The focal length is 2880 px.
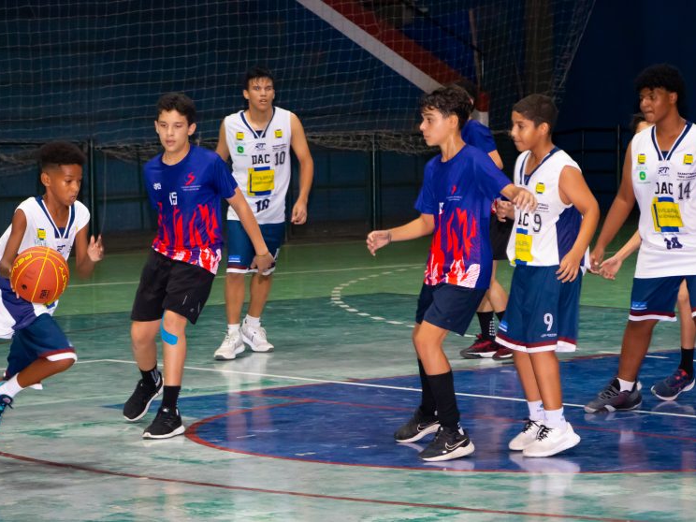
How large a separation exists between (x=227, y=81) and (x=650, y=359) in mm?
28271

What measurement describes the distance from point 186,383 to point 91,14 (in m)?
28.1

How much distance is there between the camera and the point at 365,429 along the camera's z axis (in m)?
15.7

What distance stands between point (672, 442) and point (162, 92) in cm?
3295

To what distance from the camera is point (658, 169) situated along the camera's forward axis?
1643 cm

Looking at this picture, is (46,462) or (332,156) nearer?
(46,462)

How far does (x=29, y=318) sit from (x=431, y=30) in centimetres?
3846

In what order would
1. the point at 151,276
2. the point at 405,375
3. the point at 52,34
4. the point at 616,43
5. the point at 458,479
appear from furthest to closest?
the point at 616,43
the point at 52,34
the point at 405,375
the point at 151,276
the point at 458,479

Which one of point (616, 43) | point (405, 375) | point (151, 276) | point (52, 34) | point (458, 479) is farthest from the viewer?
point (616, 43)

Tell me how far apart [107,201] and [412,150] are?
6.21 metres

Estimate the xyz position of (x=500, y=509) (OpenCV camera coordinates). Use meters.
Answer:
(0.63, 1.03, 11.94)

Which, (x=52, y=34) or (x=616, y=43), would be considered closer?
(x=52, y=34)

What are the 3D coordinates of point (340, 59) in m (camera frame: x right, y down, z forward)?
(-0.14, -3.55, 50.66)

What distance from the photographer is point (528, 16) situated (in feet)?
167

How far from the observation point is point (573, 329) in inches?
589

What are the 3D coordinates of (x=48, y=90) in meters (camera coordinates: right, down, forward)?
(-4.78, -2.72, 45.85)

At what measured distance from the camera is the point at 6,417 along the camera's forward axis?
1671 centimetres

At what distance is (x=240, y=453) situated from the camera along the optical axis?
1452 centimetres

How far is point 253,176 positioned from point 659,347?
3.43 meters

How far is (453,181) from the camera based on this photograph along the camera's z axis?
14468mm

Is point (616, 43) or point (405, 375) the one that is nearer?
point (405, 375)

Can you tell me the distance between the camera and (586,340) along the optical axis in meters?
23.0

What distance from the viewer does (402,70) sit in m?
50.4
